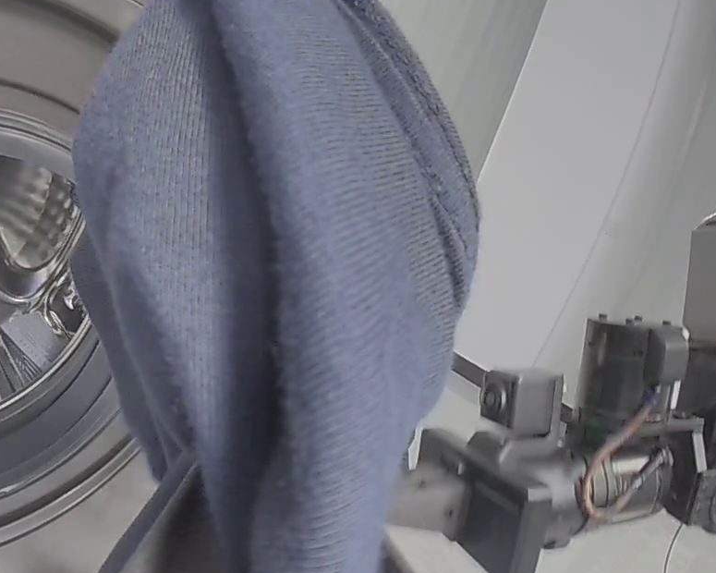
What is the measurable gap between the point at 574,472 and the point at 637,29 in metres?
2.778

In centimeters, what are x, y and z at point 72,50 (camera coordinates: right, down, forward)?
(-15.8, -12.9, 21.3)

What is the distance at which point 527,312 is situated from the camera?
8.154 feet

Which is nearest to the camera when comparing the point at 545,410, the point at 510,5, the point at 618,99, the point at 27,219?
the point at 545,410

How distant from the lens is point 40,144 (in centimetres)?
22.5

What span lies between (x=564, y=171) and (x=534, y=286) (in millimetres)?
605

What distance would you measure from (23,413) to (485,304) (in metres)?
2.372

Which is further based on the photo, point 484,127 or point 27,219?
point 484,127

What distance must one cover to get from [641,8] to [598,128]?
2.410ft

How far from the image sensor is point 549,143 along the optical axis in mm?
2398

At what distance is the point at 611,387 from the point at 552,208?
2.361 m

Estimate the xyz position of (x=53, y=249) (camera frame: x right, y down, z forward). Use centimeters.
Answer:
(-40.2, -3.5, 55.6)

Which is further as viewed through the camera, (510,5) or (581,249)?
(581,249)

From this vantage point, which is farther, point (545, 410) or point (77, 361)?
point (77, 361)

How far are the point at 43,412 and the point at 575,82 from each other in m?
2.685

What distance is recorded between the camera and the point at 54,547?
0.413 metres

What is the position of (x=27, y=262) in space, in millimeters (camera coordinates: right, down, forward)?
(-427, -16, 533)

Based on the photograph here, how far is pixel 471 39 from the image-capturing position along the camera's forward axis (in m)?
1.780

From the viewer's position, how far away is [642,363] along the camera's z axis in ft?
0.837

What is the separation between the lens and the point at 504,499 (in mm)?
213

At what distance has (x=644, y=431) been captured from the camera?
0.854ft

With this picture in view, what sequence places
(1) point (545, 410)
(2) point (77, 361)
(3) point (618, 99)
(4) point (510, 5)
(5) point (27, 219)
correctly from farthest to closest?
(3) point (618, 99)
(4) point (510, 5)
(5) point (27, 219)
(2) point (77, 361)
(1) point (545, 410)

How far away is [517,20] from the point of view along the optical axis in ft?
6.857
